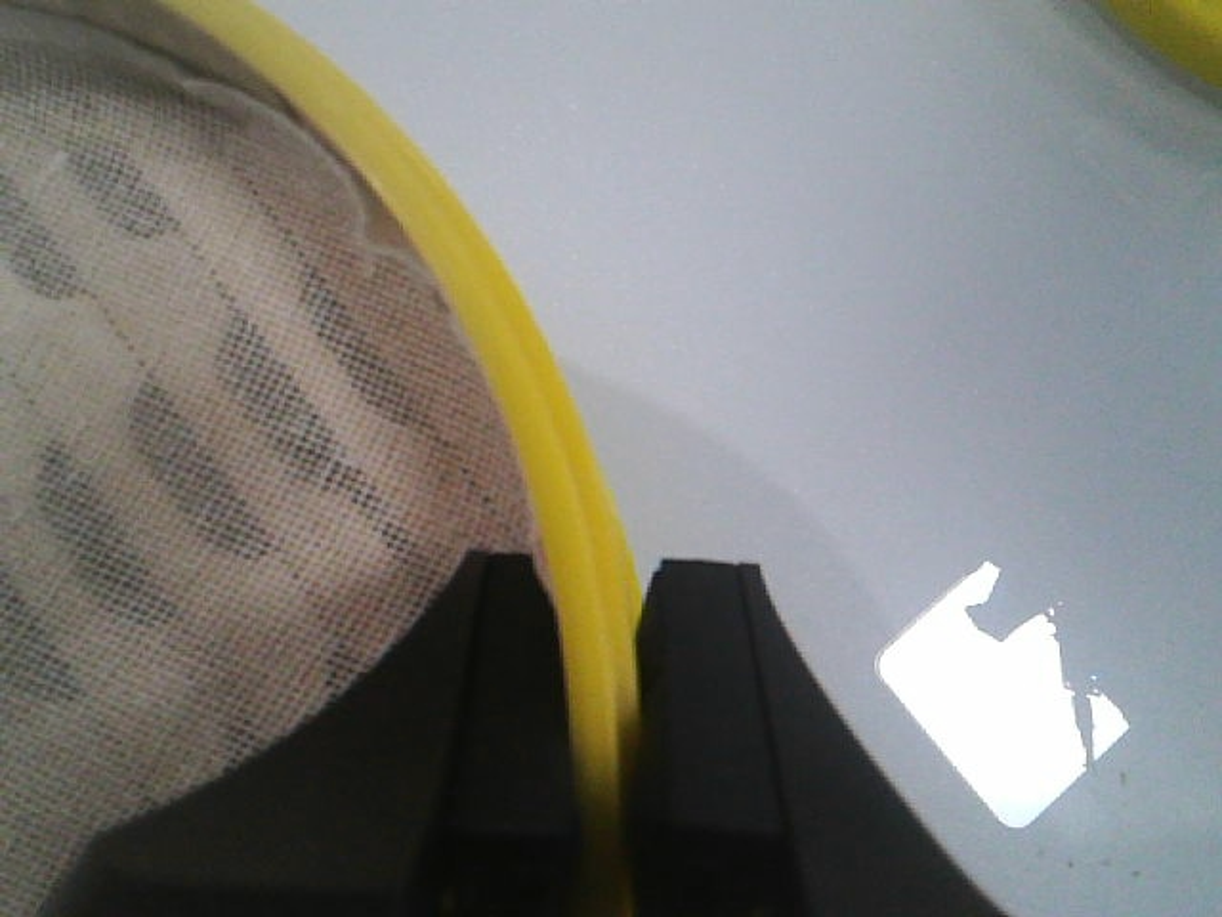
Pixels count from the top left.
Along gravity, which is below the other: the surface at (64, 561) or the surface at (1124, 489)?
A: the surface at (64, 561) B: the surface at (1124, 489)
B
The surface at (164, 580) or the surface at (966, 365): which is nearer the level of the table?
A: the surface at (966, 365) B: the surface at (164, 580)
A
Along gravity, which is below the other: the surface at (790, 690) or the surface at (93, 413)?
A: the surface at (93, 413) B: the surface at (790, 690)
A
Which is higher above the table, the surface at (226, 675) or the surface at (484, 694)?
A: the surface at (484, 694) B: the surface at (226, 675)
A
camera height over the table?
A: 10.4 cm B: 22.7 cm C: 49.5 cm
B
